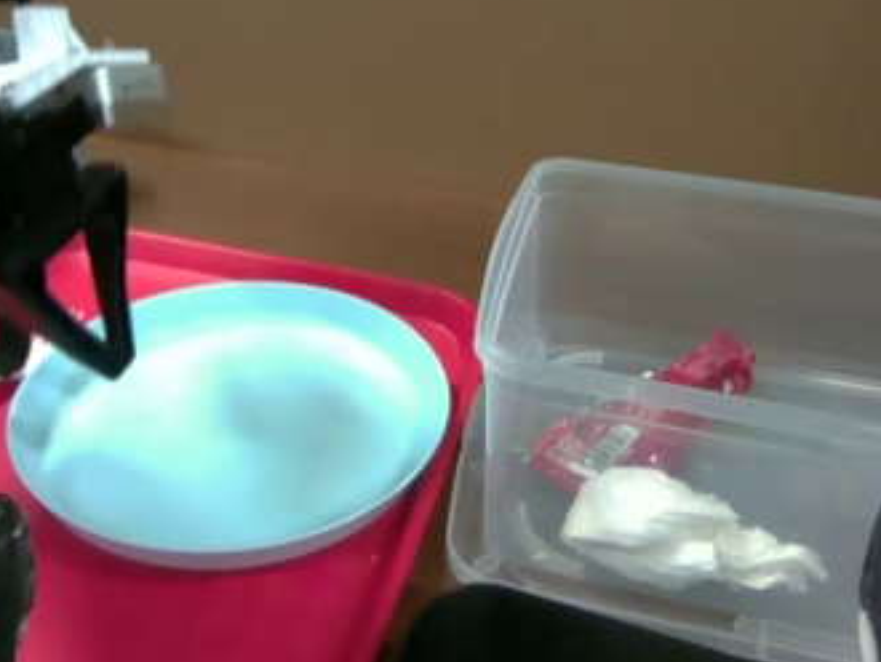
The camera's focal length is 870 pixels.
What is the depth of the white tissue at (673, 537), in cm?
28.2
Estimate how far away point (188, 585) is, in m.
0.307
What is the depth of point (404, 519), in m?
0.339
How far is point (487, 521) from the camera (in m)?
0.325
